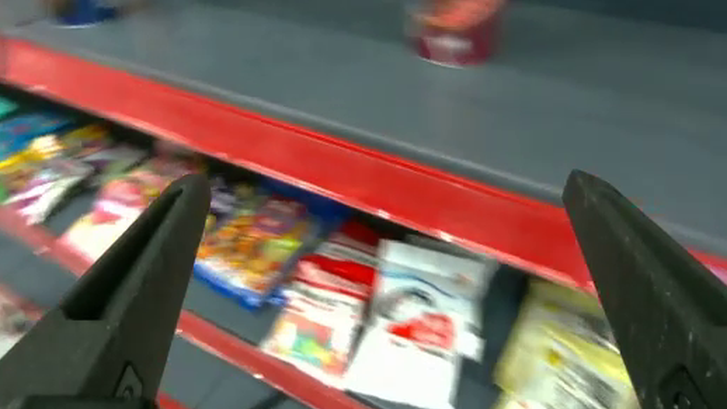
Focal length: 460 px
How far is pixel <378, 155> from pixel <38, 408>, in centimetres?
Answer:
25.0 centimetres
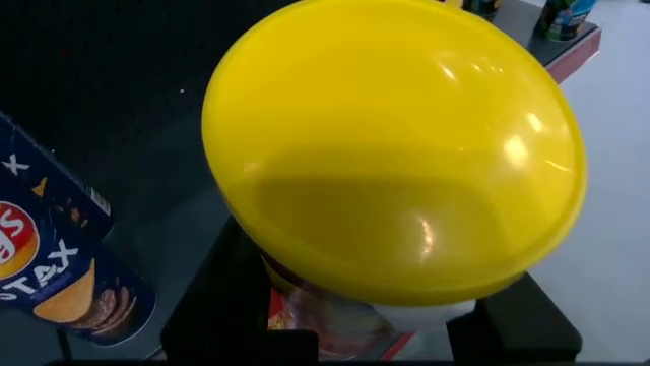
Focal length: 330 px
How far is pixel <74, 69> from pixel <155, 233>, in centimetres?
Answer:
21.8 centimetres
